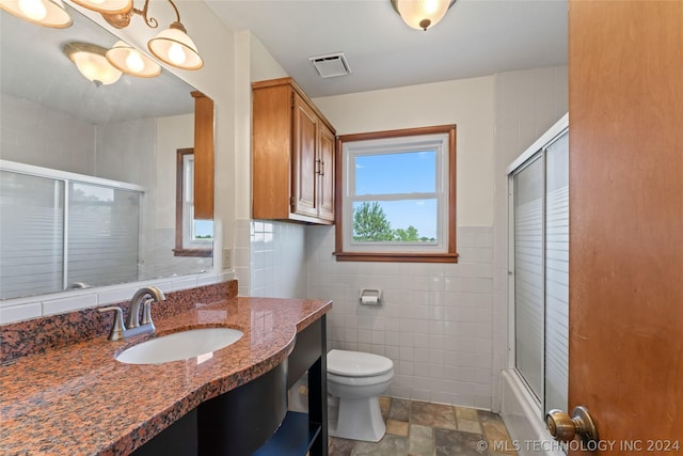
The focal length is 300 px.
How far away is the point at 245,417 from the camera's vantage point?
2.36ft

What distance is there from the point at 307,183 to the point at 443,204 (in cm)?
109

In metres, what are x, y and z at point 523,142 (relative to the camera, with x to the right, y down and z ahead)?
(1.27, -0.60, 2.07)

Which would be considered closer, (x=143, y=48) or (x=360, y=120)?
(x=143, y=48)

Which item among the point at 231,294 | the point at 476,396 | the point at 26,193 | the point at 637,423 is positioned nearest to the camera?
the point at 637,423

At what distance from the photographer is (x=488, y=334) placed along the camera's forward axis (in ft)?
6.93

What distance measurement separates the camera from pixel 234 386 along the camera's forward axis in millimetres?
678

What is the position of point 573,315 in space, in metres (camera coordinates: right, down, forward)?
(0.45, 0.17, 0.58)

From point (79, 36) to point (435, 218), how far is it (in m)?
2.15

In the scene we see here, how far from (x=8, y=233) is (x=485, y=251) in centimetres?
235

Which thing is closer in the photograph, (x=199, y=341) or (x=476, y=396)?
(x=199, y=341)

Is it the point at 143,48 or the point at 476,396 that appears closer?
the point at 143,48

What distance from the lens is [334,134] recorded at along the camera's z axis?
240 centimetres

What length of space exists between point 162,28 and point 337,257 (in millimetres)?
1745

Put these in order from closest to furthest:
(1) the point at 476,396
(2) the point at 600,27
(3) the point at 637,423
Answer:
1. (3) the point at 637,423
2. (2) the point at 600,27
3. (1) the point at 476,396

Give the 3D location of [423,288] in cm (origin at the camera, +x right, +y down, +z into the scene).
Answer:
(61, 46, 223)

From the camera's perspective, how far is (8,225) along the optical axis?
778 millimetres

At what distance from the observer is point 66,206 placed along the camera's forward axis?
912 millimetres

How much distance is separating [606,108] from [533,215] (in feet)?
4.60

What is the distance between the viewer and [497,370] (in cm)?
208

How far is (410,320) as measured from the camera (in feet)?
7.36

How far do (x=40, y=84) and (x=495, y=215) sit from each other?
236cm

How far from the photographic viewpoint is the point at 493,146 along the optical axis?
6.97ft
